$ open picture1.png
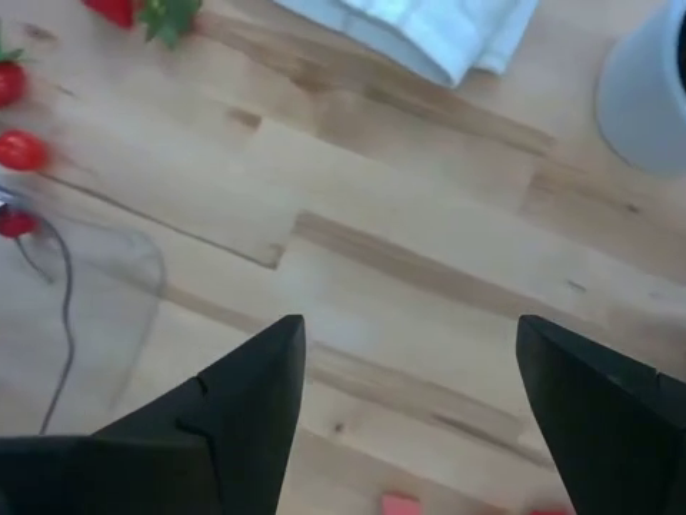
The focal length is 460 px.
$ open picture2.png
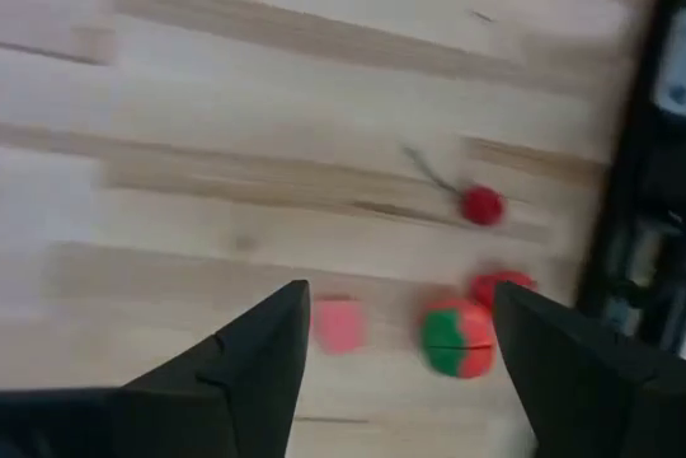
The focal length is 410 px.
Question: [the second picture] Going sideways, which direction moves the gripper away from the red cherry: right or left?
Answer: left

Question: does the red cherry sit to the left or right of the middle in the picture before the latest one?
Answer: left

